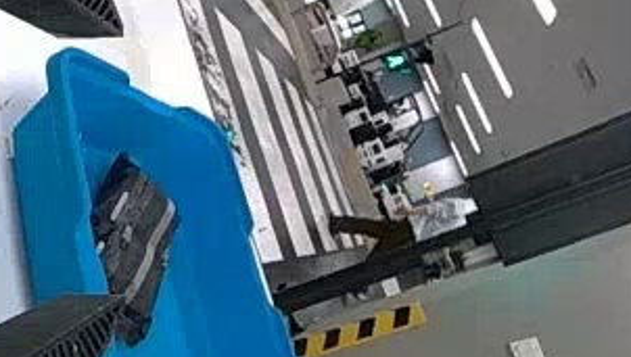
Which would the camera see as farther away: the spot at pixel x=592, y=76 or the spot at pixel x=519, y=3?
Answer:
spot at pixel x=519, y=3
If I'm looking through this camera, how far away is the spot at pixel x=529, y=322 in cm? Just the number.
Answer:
216
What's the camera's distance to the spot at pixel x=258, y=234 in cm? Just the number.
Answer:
280
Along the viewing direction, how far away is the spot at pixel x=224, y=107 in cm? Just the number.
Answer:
310
